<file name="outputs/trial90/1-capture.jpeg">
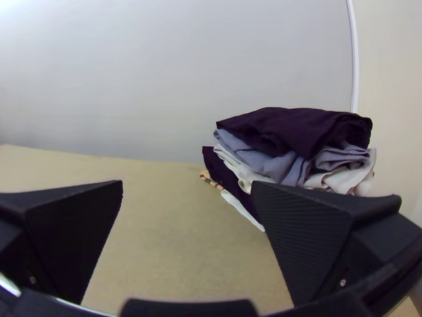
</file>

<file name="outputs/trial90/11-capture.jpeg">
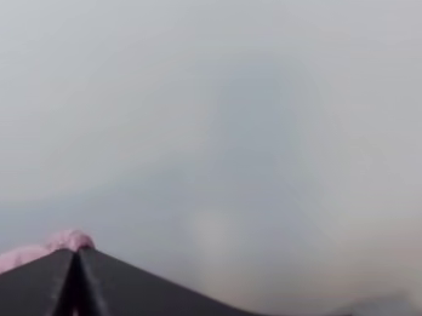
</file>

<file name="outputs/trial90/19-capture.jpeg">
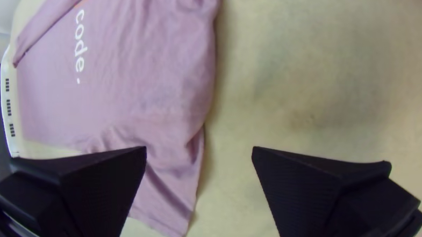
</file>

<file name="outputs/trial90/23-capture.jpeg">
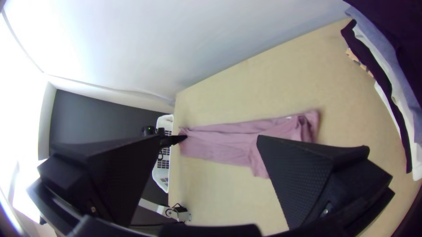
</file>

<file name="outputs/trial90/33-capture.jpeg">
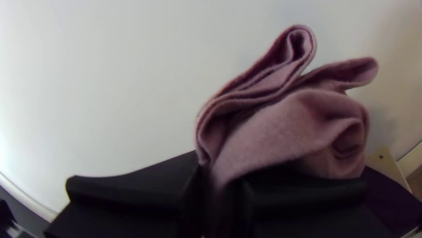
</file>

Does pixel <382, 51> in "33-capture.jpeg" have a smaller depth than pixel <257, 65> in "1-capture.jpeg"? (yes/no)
yes

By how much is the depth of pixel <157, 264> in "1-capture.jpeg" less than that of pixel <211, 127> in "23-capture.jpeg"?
35.7 cm

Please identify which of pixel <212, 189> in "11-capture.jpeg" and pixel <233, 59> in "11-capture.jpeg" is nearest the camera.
pixel <233, 59> in "11-capture.jpeg"

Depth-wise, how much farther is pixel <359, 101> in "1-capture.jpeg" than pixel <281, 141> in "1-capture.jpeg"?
approx. 31.8 cm

